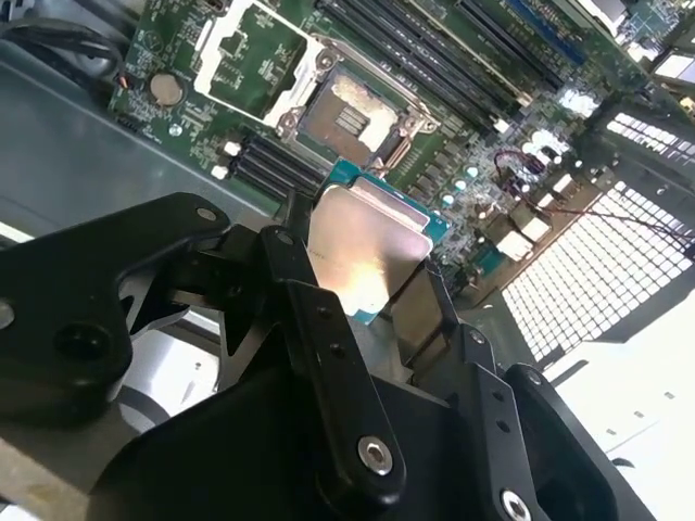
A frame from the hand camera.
Q1. Which is closest to the camera between the surface at (477, 502) and the cpu? Answer "unknown" if you can't see it.
A1. surface at (477, 502)

Q2. Checking: how far is the surface at (610, 323) from my camera right now, in centimeters? Leave out the unit.
A2. 23.8

